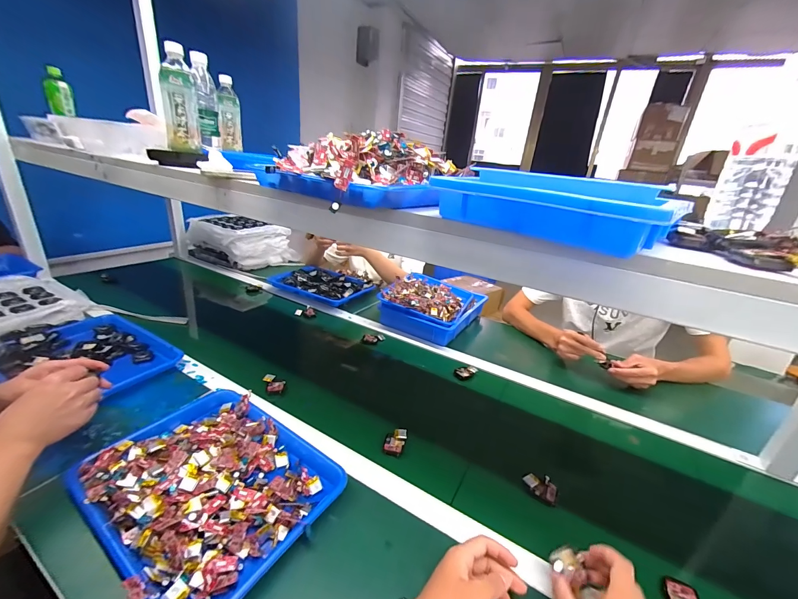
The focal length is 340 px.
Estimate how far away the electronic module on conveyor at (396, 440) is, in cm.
61.1
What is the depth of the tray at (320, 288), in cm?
124.8
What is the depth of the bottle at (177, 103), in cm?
68.4
